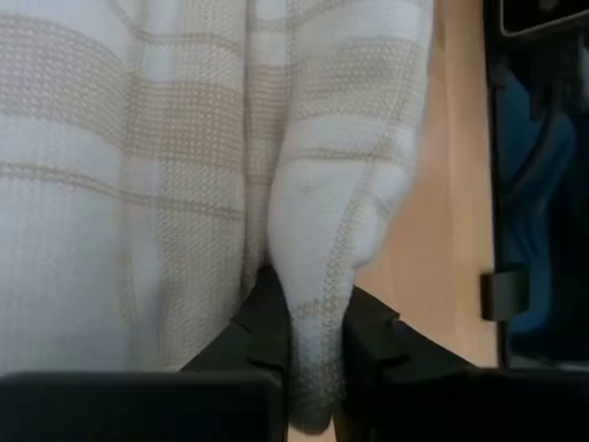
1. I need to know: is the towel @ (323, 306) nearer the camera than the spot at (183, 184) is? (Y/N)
Y.
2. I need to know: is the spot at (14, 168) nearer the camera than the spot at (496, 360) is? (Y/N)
Y.
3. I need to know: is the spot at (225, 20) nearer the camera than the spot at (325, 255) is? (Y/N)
N.
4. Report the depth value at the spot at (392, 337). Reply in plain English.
6.9 centimeters or so.
